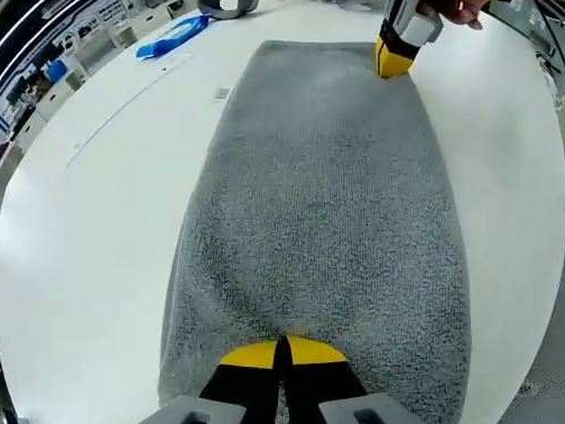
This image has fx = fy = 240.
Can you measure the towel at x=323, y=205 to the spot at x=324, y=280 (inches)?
1.7 inches
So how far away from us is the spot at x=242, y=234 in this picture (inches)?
5.3 inches
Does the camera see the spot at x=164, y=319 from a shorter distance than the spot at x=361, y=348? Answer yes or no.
No
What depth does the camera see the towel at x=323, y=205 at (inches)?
5.4 inches
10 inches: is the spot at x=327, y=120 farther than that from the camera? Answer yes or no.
No
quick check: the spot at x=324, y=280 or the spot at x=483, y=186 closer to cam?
The spot at x=324, y=280
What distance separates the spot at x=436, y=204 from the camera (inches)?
5.0 inches
